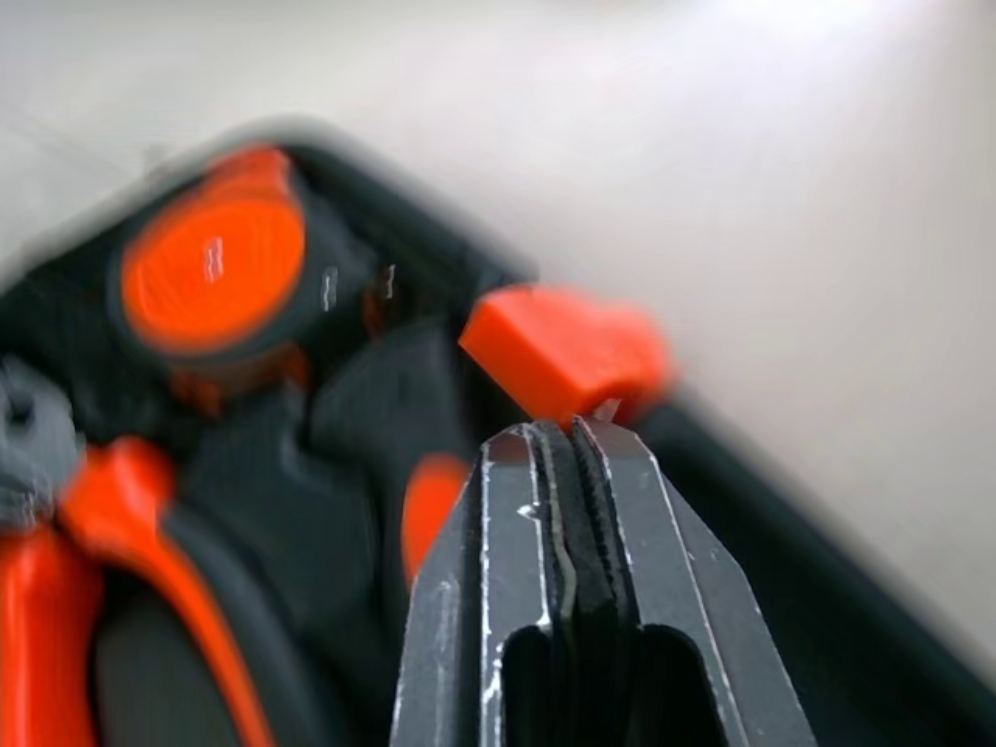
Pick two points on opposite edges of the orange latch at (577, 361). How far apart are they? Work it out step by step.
Real span ≈ 3.7 cm
Opposite edges: (465, 332), (666, 385)
Span in the image = sqrt((666 - 465)^2 + (385 - 332)^2) = 208 px
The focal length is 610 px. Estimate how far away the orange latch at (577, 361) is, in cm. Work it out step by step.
Depth = focal length * real span / span in the image = 610 * 3.7 / 208 = 10.9 cm
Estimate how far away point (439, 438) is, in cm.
11.5
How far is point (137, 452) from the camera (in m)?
0.138
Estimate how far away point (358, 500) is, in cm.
11.9
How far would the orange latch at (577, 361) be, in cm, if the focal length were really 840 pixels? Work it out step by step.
Depth = focal length * real span / span in the image = 840 * 3.7 / 208 = 14.9 cm
